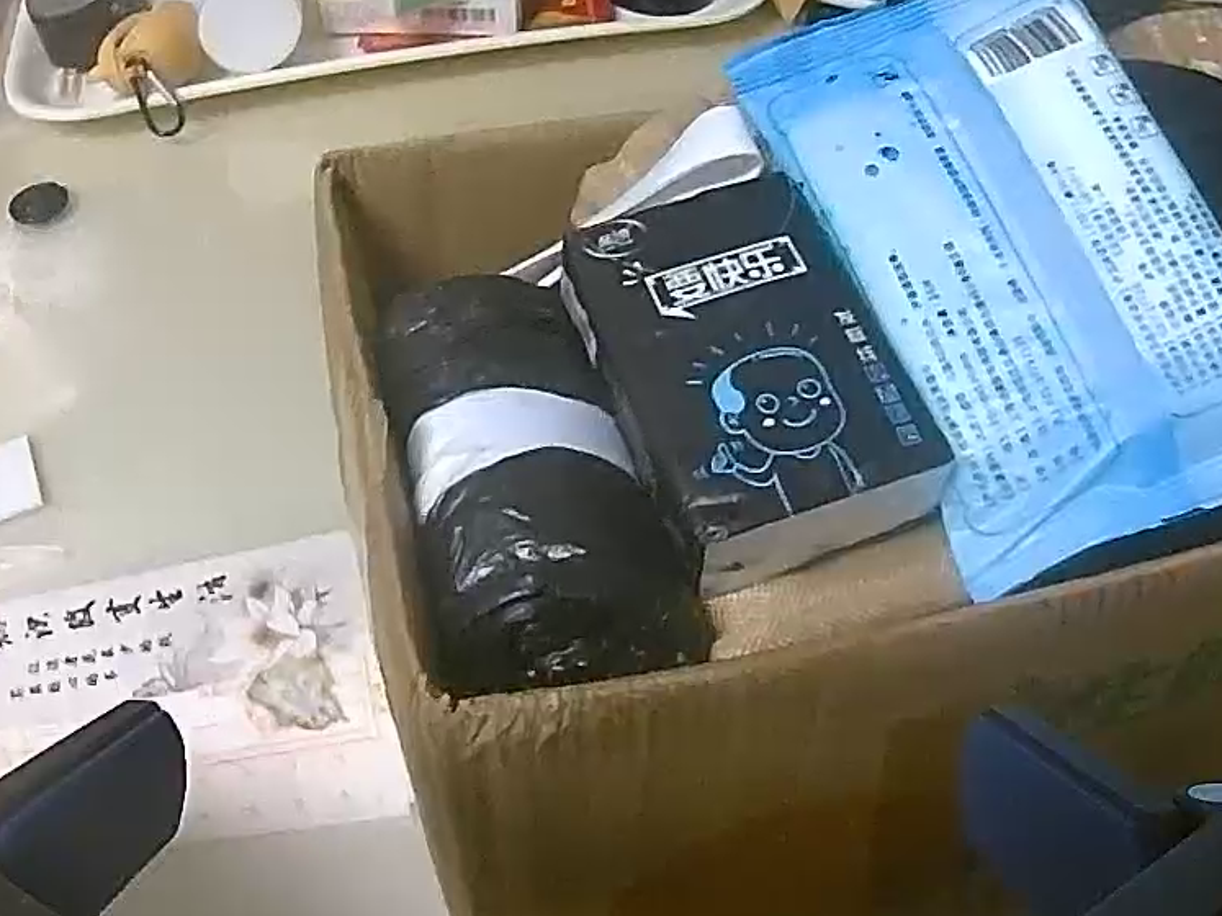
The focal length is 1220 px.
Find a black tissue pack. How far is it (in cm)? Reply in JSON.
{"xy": [769, 413], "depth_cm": 21.1}
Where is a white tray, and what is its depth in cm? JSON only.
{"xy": [25, 72], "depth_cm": 60.1}
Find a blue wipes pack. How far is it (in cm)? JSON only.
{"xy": [1052, 280], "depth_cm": 21.5}
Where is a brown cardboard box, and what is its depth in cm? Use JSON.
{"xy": [661, 856], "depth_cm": 22.0}
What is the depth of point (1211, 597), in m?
0.21
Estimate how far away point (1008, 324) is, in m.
0.21
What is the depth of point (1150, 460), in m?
0.20
